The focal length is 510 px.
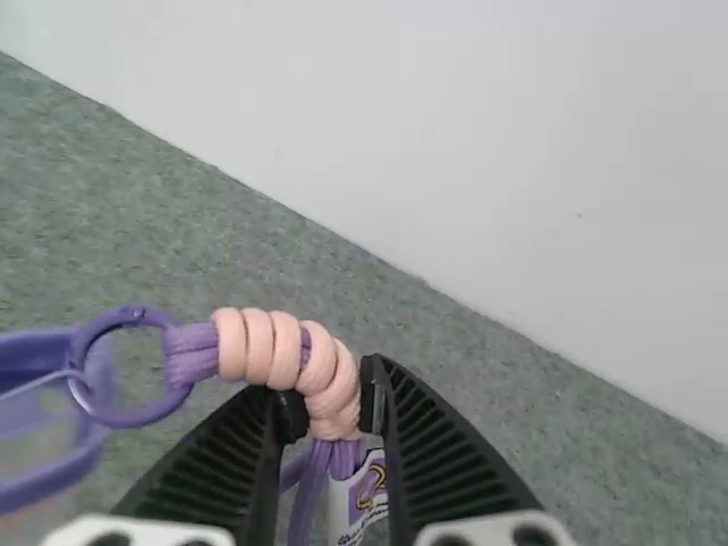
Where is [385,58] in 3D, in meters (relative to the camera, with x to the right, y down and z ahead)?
(0.007, -0.157, 0.374)

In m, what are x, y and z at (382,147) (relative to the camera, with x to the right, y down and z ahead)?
(0.006, -0.103, 0.416)

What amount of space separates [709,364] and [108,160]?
1.809 ft

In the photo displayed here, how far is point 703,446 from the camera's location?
0.479 metres

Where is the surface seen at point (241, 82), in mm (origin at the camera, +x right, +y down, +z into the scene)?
(-108, -155, 416)

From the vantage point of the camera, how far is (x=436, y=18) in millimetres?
350

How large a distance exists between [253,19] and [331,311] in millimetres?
229

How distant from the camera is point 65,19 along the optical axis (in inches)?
16.80

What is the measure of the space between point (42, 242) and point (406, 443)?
0.356 meters

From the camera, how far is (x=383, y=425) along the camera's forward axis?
11.2cm

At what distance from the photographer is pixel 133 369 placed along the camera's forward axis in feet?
1.066

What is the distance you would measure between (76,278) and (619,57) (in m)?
0.390

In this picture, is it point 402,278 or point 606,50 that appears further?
point 402,278

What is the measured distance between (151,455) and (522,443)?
0.877 ft

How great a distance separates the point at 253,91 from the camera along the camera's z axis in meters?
0.418

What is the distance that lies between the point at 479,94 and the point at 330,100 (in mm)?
116

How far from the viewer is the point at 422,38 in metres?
0.359

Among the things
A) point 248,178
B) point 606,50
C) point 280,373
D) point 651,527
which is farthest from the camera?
point 248,178

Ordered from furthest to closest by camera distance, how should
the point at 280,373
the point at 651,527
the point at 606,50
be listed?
1. the point at 651,527
2. the point at 606,50
3. the point at 280,373

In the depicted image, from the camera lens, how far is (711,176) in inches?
14.31

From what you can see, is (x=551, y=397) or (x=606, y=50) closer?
(x=606, y=50)

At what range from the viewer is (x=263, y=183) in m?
0.469

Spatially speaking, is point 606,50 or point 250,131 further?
point 250,131
